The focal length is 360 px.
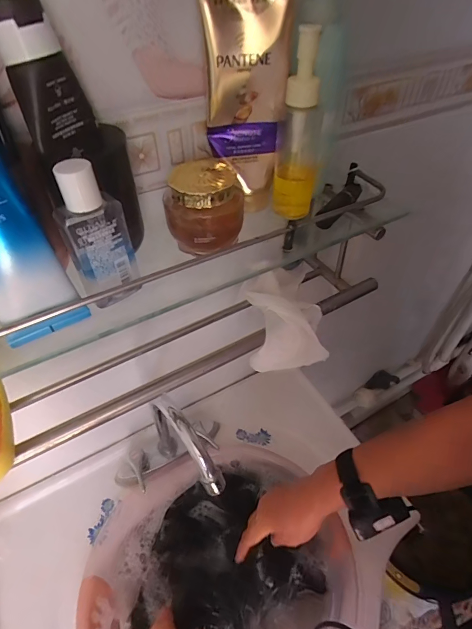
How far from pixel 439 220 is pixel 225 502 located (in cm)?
77.4

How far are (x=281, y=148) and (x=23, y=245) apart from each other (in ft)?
0.83

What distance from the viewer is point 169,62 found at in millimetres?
305

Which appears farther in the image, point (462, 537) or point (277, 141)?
point (462, 537)

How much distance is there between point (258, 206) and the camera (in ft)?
1.26

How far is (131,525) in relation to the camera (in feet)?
1.78

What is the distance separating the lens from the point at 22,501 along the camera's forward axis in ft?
1.75

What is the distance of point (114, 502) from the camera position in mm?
556

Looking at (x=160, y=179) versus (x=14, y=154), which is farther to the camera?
(x=160, y=179)

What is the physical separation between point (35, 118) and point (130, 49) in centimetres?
10.1

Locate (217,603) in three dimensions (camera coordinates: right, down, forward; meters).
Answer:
(-0.023, 0.366, 0.448)

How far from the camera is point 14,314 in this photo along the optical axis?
0.818ft

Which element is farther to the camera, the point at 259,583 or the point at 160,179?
the point at 259,583

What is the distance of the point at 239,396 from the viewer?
0.65 metres

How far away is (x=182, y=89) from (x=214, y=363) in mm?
265

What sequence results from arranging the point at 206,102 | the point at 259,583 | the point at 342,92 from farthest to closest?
the point at 259,583, the point at 342,92, the point at 206,102

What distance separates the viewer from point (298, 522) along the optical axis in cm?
43.9

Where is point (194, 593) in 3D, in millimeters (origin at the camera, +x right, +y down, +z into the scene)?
(-53, 355, 449)

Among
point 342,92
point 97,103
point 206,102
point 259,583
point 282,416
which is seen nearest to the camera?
point 97,103

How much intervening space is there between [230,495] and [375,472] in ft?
0.85

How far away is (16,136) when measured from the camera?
0.25m

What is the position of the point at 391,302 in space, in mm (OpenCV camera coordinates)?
(495, -38, 1139)

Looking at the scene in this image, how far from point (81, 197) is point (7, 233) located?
5.3cm
